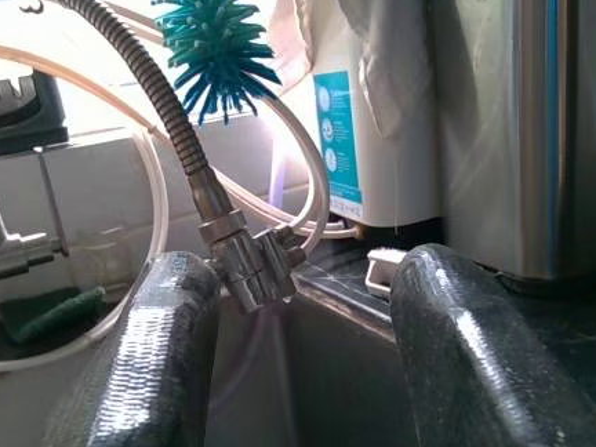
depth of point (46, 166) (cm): 40.0
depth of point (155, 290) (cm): 7.8
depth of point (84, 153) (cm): 42.0
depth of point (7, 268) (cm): 36.0
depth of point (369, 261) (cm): 41.6
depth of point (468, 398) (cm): 6.8
